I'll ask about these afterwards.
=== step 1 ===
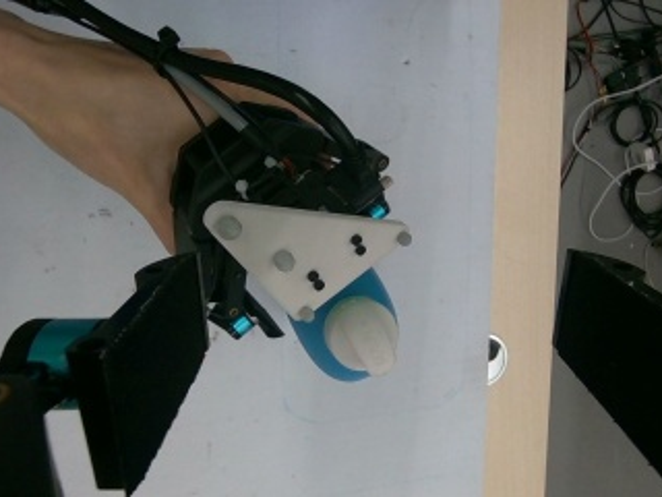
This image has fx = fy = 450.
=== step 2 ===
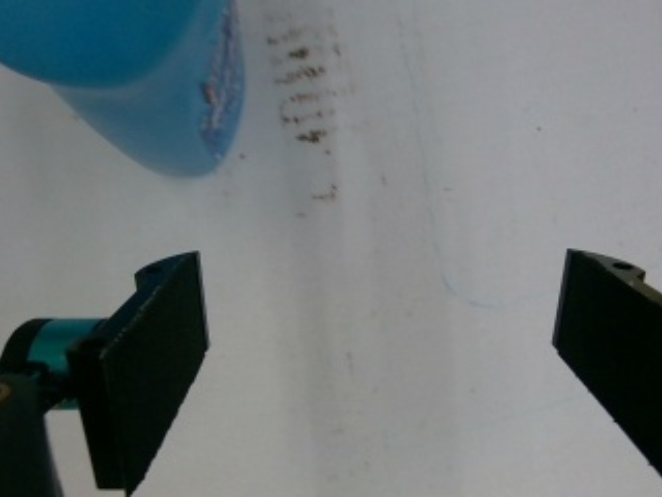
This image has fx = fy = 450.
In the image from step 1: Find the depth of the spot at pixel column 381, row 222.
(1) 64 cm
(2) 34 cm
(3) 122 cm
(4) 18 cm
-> (4) 18 cm
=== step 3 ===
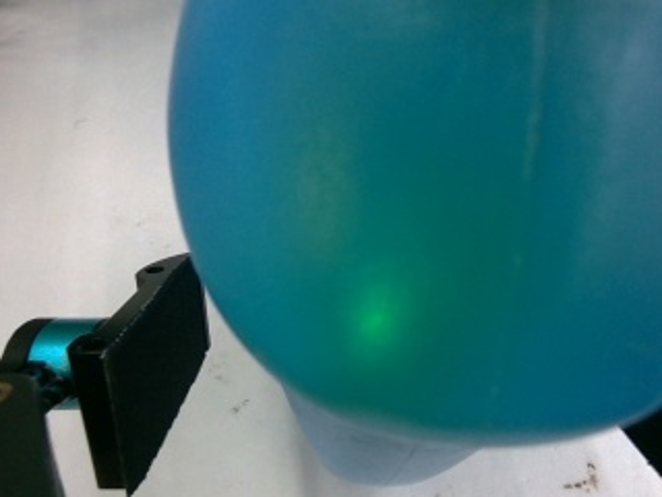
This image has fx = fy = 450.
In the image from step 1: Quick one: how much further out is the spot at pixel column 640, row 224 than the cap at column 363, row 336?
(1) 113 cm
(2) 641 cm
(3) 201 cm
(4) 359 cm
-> (1) 113 cm
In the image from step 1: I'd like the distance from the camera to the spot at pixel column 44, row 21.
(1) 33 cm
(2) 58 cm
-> (1) 33 cm
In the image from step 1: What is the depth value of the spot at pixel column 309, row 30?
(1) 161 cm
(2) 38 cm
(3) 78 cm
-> (2) 38 cm
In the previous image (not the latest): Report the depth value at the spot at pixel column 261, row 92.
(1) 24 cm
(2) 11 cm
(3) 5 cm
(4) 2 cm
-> (1) 24 cm
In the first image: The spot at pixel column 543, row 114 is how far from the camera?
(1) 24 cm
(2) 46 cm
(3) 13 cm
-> (2) 46 cm
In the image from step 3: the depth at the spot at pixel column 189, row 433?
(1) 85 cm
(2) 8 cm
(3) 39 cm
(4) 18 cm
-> (4) 18 cm
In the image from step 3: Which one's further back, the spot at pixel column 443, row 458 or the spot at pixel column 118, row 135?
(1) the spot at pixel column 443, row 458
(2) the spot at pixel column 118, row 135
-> (2) the spot at pixel column 118, row 135
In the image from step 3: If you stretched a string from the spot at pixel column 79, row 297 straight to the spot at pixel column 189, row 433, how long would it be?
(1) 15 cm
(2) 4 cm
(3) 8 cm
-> (3) 8 cm
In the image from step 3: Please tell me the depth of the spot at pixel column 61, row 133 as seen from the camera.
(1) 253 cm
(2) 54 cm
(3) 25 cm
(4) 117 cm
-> (3) 25 cm
